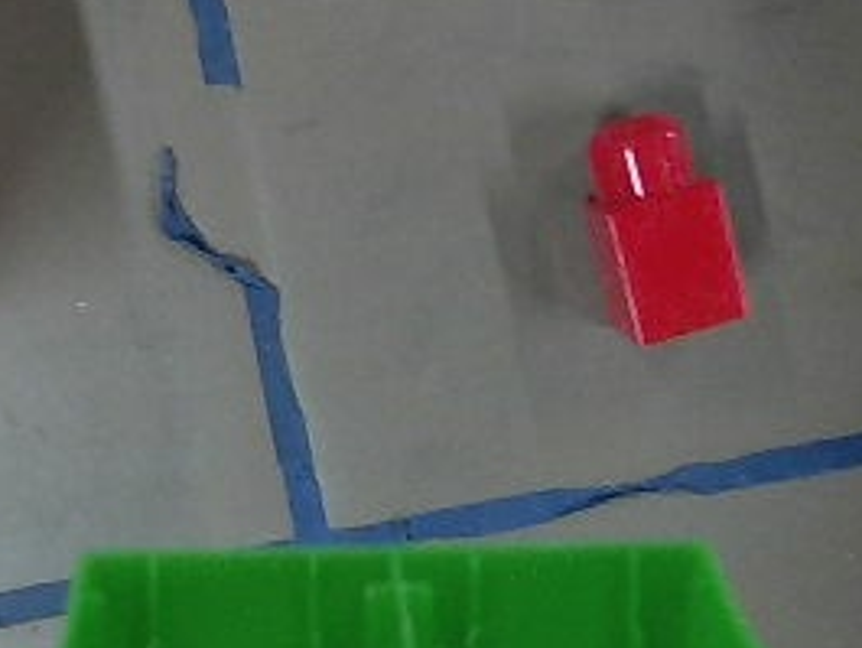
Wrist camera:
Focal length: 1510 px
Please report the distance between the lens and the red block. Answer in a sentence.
Along the camera's viewing axis, the red block is 0.393 meters out.
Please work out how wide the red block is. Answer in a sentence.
The span of the red block from edge to edge is 0.035 meters.
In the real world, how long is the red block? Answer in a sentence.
Along its longest axis, the red block measures 0.058 meters.
